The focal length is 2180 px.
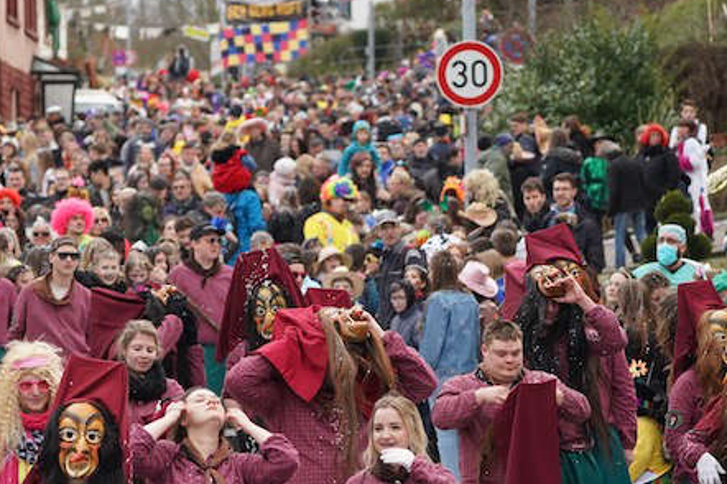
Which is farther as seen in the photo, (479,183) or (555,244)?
(479,183)

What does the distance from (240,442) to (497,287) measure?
2.93 meters

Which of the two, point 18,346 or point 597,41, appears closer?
point 18,346

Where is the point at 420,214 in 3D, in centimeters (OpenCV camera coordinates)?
(51, -24, 1947)

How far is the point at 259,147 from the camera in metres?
26.9

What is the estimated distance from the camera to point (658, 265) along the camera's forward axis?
1453 cm

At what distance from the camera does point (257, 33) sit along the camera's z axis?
61.5 meters

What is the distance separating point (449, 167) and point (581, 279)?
13344 millimetres

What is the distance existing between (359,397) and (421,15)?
6205 cm

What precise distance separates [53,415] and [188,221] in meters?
10.0

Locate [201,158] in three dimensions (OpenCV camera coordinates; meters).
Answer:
(-2.17, -1.11, 29.26)

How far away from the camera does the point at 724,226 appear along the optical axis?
28435 millimetres

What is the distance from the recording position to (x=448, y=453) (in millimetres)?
14814

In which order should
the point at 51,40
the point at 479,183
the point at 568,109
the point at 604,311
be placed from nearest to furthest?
the point at 604,311 < the point at 479,183 < the point at 568,109 < the point at 51,40

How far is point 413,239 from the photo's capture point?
56.7 ft

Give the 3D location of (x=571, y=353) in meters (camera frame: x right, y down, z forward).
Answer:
(1.07, 0.57, 11.21)

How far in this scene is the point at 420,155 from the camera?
25386 millimetres

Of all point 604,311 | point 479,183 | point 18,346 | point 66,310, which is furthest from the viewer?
point 479,183

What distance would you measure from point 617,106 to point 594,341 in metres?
20.5

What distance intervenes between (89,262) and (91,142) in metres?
13.6

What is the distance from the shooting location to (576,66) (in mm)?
31190

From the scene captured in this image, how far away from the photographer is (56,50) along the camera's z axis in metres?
59.4

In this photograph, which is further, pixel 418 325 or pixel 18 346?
pixel 418 325
